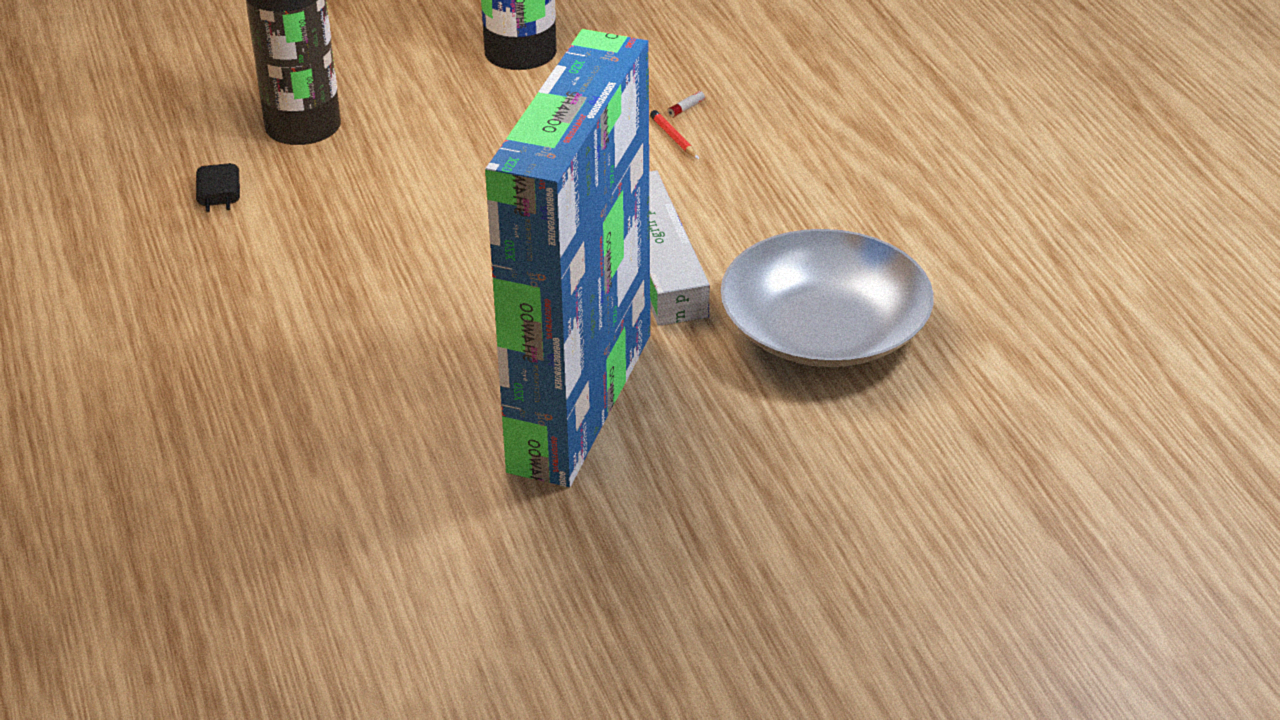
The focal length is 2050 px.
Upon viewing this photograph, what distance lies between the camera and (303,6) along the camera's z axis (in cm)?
192.2

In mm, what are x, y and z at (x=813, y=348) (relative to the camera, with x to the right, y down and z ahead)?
(149, -10, 1762)

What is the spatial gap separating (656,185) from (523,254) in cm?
41.6

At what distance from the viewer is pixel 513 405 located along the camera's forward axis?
1.60 meters

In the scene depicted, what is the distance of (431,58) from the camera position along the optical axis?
2.14 m

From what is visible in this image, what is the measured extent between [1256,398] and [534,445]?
0.61 m

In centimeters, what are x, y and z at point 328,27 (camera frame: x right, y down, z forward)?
(-30.0, -32.0, 196.8)

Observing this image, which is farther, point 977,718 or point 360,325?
point 360,325

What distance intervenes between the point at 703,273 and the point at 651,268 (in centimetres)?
4.6

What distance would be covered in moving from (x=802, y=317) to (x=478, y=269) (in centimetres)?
30.0

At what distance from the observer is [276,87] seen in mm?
1974

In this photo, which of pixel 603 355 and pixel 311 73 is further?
pixel 311 73

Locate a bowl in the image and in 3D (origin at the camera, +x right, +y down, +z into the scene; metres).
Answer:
(827, 296), at (0.167, -0.056, 1.817)

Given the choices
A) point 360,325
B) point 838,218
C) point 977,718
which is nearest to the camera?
point 977,718

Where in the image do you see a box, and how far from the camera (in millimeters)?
(571,253), 1512 millimeters

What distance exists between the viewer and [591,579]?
155.9 centimetres

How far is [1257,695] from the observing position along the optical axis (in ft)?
4.81

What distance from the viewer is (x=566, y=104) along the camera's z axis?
4.992ft

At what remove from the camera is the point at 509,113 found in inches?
80.89
